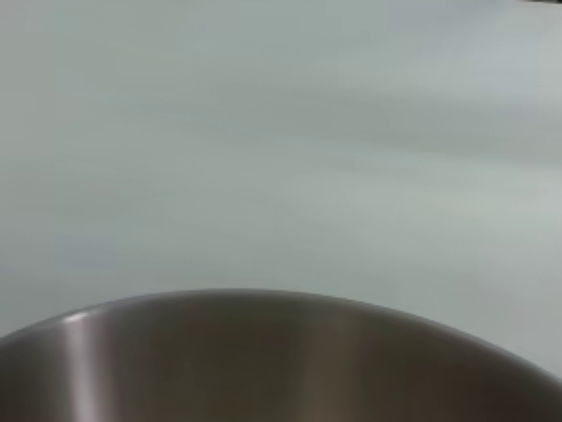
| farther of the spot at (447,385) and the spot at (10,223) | The spot at (10,223). |
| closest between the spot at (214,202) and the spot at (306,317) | The spot at (306,317). |
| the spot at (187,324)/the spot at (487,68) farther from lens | The spot at (487,68). |
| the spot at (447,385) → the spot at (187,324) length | 0.077 metres. |
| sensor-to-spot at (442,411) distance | 0.339 metres. |
